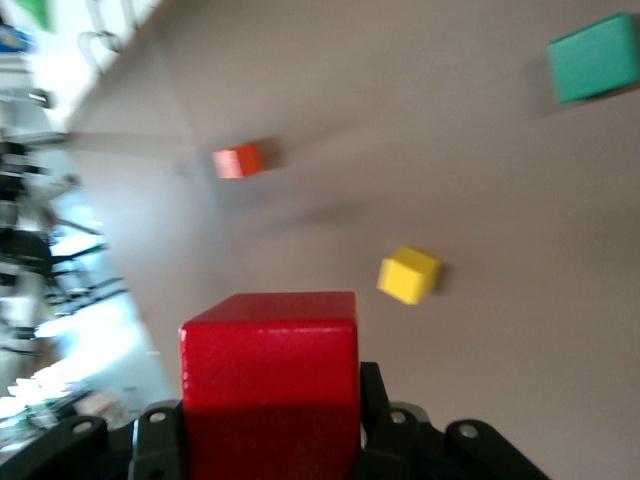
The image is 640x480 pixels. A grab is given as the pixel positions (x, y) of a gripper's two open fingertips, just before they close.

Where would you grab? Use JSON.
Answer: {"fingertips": [[388, 250], [433, 301]]}

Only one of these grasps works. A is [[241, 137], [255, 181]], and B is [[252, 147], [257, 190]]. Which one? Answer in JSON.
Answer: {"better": "A", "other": "slips"}

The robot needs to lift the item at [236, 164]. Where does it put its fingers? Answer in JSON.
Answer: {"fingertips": [[236, 140], [245, 180]]}

